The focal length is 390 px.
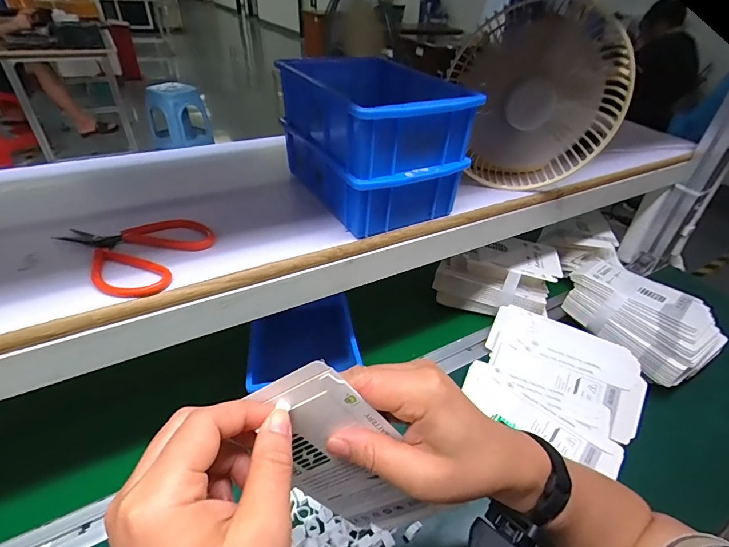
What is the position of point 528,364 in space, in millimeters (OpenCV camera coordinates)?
(222, 122, 517)

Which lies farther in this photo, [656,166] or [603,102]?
[656,166]

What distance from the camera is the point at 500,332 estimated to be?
1.833 feet

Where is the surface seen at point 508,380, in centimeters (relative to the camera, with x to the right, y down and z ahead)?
(19.4, 14.3, 51.5)

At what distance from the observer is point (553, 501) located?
246mm

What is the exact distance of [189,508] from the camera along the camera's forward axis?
0.534ft

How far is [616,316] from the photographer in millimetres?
539

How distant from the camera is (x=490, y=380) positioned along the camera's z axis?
507 mm

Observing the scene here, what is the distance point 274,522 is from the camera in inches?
6.76

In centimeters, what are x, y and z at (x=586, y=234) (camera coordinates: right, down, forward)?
(39.1, -6.9, 66.9)

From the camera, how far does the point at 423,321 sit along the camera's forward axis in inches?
25.50

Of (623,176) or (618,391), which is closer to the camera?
(618,391)

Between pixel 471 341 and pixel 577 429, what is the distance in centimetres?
18.2

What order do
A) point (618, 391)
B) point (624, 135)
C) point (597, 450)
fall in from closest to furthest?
point (597, 450), point (618, 391), point (624, 135)

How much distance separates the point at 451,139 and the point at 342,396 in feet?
0.843

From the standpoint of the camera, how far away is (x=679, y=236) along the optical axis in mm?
716

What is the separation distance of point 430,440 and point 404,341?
0.444 metres

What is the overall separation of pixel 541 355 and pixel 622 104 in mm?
315

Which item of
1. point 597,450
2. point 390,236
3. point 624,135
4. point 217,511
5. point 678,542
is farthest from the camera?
point 624,135

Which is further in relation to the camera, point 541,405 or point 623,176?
point 623,176

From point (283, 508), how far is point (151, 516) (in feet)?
0.174

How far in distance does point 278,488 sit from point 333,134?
284 mm

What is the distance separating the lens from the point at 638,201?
2.257ft
